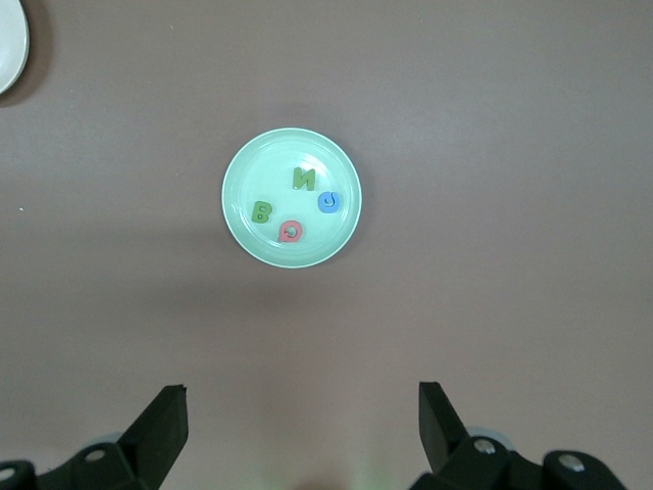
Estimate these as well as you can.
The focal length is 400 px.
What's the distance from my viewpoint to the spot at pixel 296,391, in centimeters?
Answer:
64.0
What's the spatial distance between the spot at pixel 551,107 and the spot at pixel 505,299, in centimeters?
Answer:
28.7
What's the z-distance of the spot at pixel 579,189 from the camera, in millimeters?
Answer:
575
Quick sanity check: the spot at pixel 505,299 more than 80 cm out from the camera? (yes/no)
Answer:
No.
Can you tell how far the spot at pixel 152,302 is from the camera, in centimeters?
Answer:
61.7
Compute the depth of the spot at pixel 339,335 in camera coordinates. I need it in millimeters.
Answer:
621
